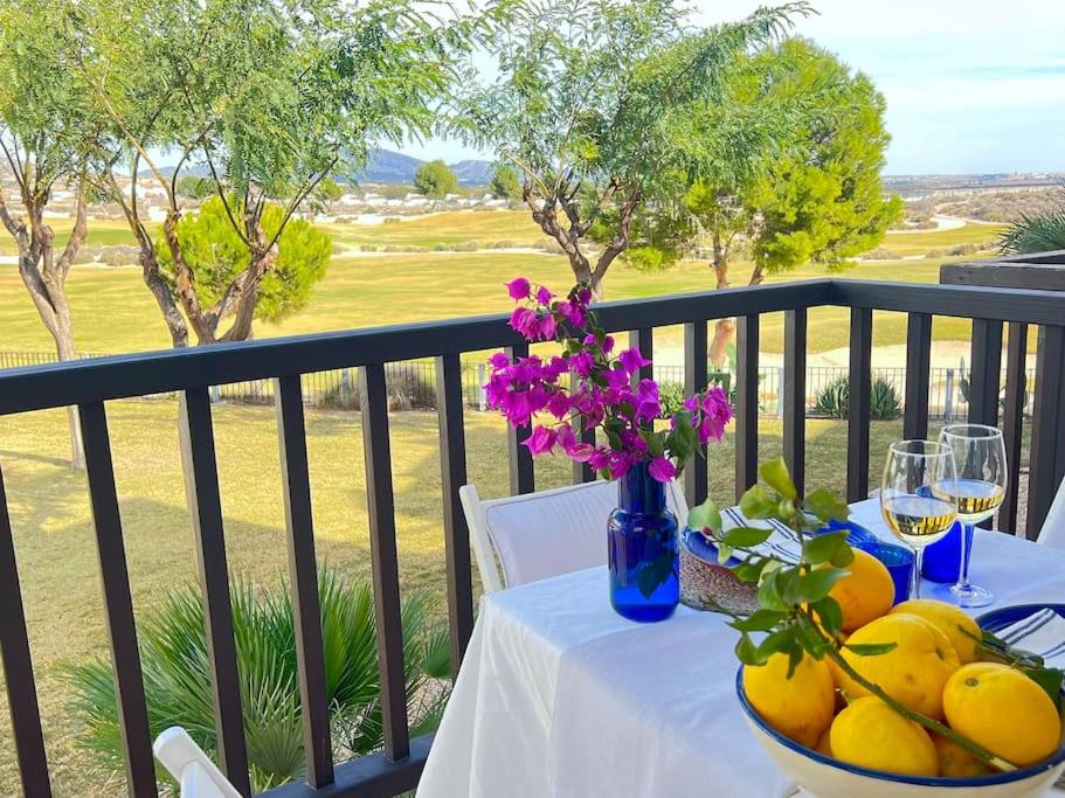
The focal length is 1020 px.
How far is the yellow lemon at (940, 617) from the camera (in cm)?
70.6
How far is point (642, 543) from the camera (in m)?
1.048
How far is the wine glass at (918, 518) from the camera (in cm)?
102.8
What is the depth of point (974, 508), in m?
1.077
